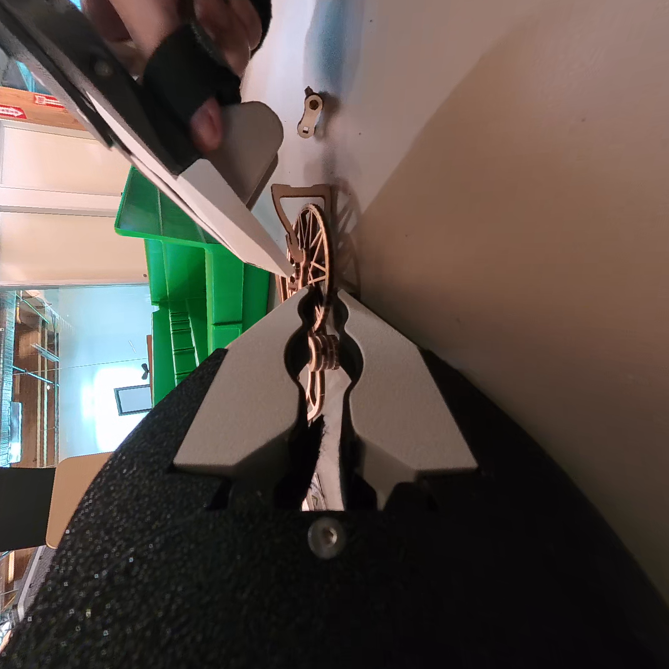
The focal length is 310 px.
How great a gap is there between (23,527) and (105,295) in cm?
307.1

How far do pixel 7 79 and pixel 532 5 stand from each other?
5922 mm

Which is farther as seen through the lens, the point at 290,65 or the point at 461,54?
the point at 290,65

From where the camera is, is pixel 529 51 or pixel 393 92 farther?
pixel 393 92

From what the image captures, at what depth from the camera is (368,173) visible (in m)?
0.12

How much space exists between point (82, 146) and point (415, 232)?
5.48 metres

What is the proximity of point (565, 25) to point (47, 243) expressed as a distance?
4.80 meters

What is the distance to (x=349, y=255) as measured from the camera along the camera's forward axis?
14.4 centimetres

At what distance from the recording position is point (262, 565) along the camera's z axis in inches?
1.88

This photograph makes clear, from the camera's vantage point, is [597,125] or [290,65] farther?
[290,65]

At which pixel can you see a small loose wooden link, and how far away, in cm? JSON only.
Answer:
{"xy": [310, 118], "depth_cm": 15.2}

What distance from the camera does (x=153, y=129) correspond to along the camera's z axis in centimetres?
10.8

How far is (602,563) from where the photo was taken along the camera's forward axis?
0.223 feet

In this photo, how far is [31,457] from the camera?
3108 mm

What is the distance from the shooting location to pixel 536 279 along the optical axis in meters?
0.07

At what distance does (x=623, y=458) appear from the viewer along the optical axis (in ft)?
0.21

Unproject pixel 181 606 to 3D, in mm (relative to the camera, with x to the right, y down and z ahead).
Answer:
(-21, 37, 43)

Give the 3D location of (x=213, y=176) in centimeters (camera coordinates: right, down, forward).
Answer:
(-5.0, -6.5, 12.3)
